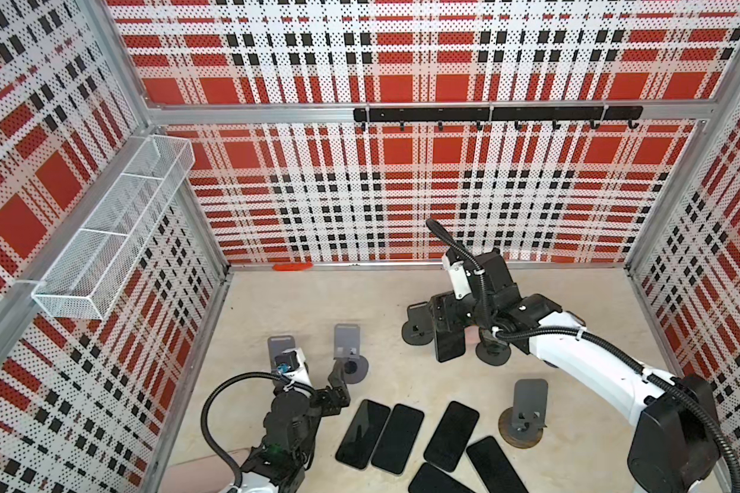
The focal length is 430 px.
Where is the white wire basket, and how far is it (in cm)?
(84, 279), 69.5 cm
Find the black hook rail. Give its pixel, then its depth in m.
(400, 115), 0.904 m
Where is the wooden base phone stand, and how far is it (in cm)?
(523, 425), 87.1 cm
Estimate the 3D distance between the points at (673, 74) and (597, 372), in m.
0.709
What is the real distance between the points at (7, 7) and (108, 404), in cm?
64.1
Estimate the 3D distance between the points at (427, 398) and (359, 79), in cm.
68.6
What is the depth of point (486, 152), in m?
1.019
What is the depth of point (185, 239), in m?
1.095
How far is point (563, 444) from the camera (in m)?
0.901
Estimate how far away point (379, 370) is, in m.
1.024
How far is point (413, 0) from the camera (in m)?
0.772
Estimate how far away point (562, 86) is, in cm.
89.1
